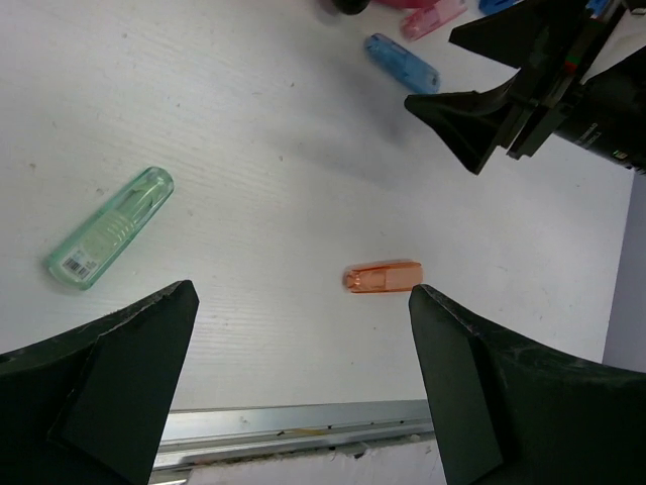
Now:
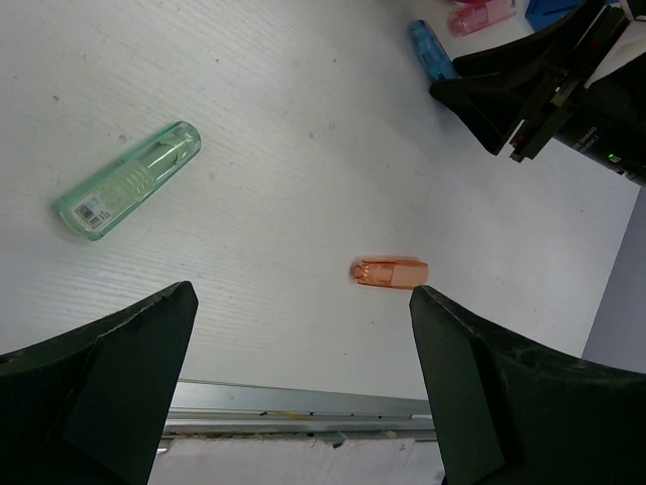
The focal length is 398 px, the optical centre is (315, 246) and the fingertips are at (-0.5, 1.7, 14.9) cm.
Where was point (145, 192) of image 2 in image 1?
[126, 238]
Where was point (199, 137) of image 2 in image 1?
[171, 179]
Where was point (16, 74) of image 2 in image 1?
out of view
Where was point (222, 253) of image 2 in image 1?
[212, 283]
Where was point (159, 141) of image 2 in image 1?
[133, 189]
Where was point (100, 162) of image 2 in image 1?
[81, 216]
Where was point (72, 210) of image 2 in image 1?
[60, 265]
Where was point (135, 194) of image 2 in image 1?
[117, 241]
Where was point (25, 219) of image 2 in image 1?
[19, 279]
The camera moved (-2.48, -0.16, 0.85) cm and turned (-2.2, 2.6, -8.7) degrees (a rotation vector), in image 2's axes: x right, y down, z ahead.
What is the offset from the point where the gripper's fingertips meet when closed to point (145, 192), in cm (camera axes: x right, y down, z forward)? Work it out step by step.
In image 1: (126, 238)
Lens distortion: small
With the camera's turn undone = (126, 238) rotated by (2.2, -2.6, 8.7) degrees = (108, 192)
Shift in x = 108 - 145 = -37 px
Pixels from centre = 108 - 315 = -207 px
Depth = (focal length × move right - pixels from centre × move ahead) / shift = (398 × (-2.48) - (-207) × 0.85) / (-37) = (-987.04 - (-175.95)) / (-37) = -811.09 / (-37) = 21.9 cm
Right of the camera = (x - centre x) × depth / focal length = (145 - 315) × 21.9 / 398 = -9.4 cm
Down from the camera = (y - centre y) × depth / focal length = (192 - 246) × 21.9 / 398 = -3.0 cm
From the fingertips = (right, down, depth) - fingertips = (-9.4, -3.0, 21.9) - (-0.5, 1.7, 14.9) = (-8.9, -4.7, 7.0) cm
Between the fingers? no
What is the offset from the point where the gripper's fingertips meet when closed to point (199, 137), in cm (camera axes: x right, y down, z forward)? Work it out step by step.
In image 1: (171, 179)
Lens distortion: small
With the camera's turn undone = (171, 179) rotated by (2.2, -2.6, 8.7) degrees = (162, 139)
Shift in x = 162 - 199 = -37 px
Pixels from centre = 162 - 315 = -153 px
Depth = (focal length × move right - pixels from centre × move ahead) / shift = (398 × (-2.48) - (-153) × 0.85) / (-37) = (-987.04 - (-130.05)) / (-37) = -856.99 / (-37) = 23.2 cm
Right of the camera = (x - centre x) × depth / focal length = (199 - 315) × 23.2 / 398 = -6.8 cm
Down from the camera = (y - centre y) × depth / focal length = (137 - 246) × 23.2 / 398 = -6.4 cm
From the fingertips = (right, down, depth) - fingertips = (-6.8, -6.4, 23.2) - (-0.5, 1.7, 14.9) = (-6.3, -8.1, 8.3) cm
Between the fingers? no
